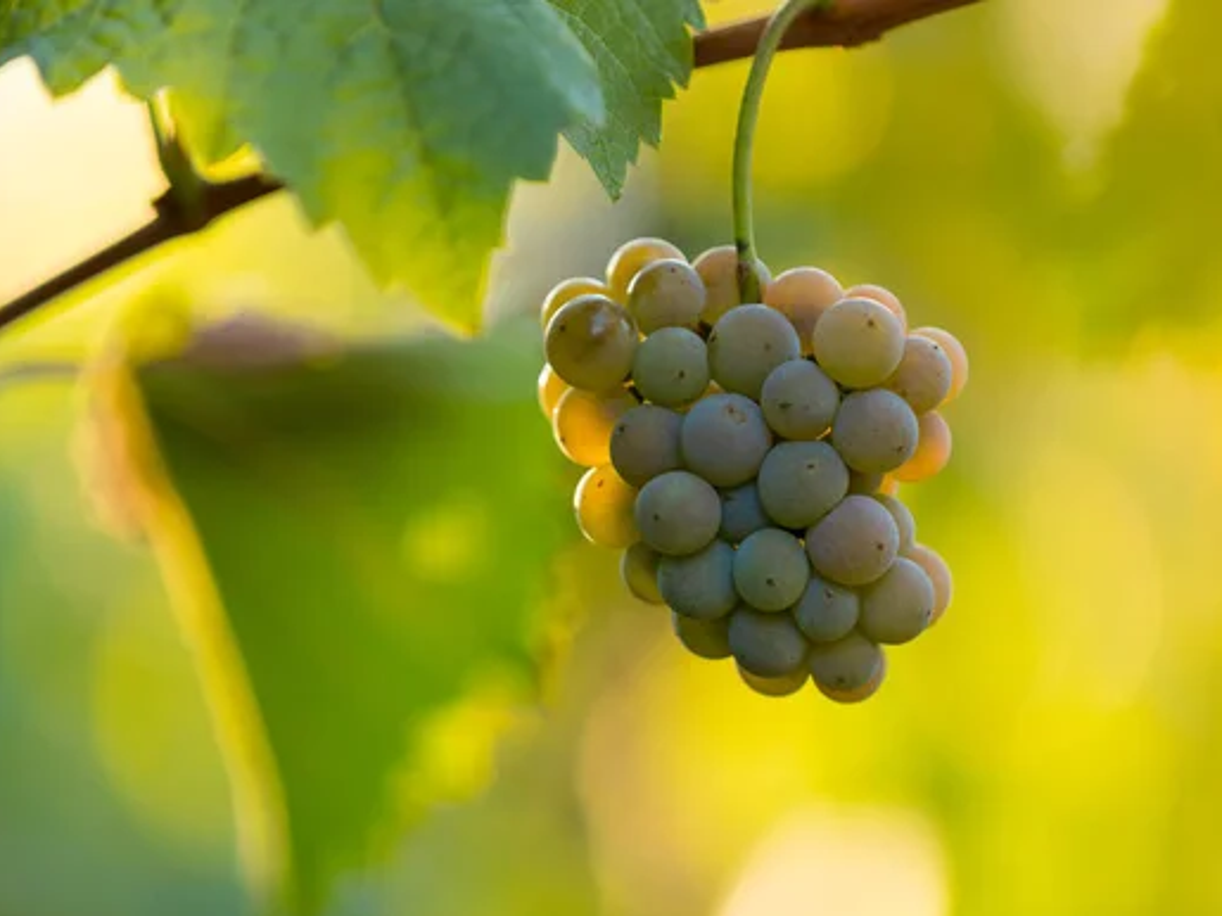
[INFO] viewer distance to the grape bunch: 0.378 m.
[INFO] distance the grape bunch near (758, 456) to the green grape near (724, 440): 0.008 m.
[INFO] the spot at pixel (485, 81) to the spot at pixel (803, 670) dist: 0.113 m.
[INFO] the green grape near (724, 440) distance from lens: 0.373 m.
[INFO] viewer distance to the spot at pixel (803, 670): 0.388 m.
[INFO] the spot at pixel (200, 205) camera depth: 0.432 m.
